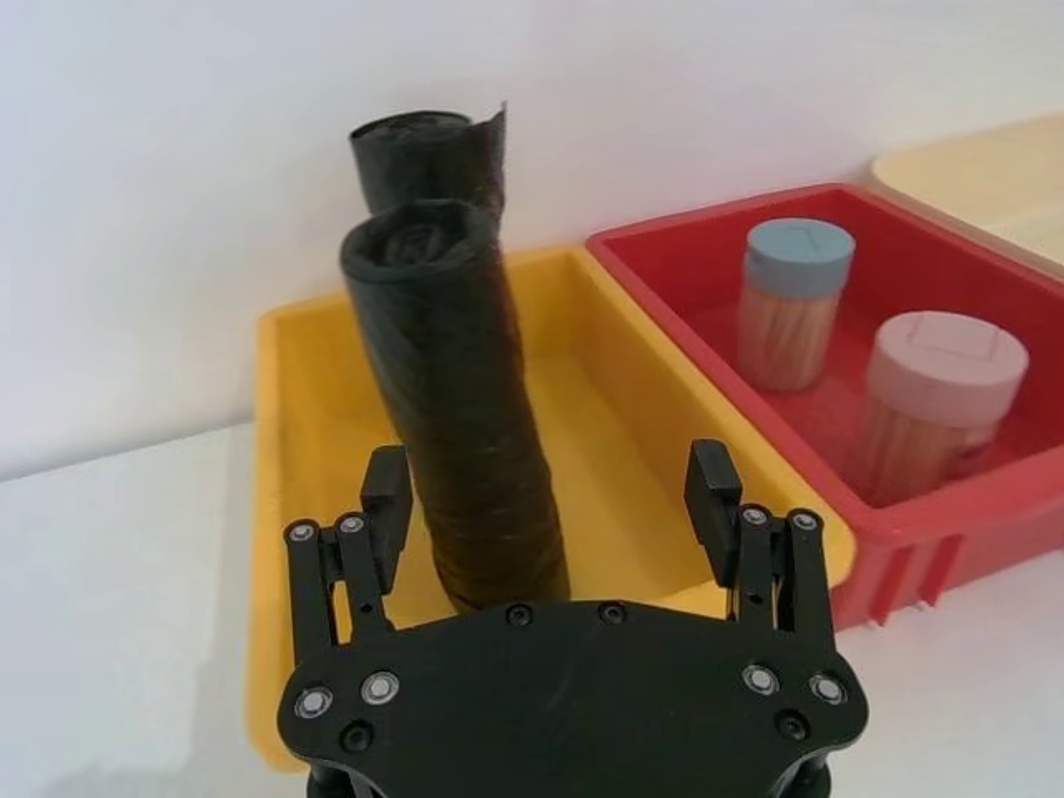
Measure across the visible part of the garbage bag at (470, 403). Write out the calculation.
Real size ≈ 3.8 cm
Endpoints: (393, 420), (523, 392)
Size in pixels = √((523 − 393)² + (420 − 392)²) = 133 px
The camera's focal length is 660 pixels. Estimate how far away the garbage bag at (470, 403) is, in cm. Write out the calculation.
Depth = focal length × real size / size in pixels = 660 × 3.8 / 133 = 18.9 cm
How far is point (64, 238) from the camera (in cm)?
31.1
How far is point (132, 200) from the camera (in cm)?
31.1
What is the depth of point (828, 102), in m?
0.39
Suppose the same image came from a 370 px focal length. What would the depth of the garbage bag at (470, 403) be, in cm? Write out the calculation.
Depth = focal length × real size / size in pixels = 370 × 3.8 / 133 = 10.6 cm
